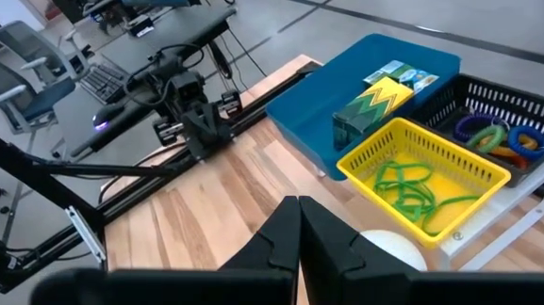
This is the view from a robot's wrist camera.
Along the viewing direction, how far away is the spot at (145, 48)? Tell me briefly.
Looking through the camera, the spot at (145, 48) is about 126.9 cm away.
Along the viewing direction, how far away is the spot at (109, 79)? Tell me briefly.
Looking through the camera, the spot at (109, 79) is about 128.8 cm away.
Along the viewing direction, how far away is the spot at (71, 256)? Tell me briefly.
Looking through the camera, the spot at (71, 256) is about 78.7 cm away.
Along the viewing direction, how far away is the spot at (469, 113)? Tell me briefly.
Looking through the camera, the spot at (469, 113) is about 44.8 cm away.
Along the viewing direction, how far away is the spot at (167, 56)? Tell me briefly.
Looking through the camera, the spot at (167, 56) is about 63.1 cm away.
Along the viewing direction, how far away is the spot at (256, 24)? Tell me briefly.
Looking through the camera, the spot at (256, 24) is about 375.9 cm away.
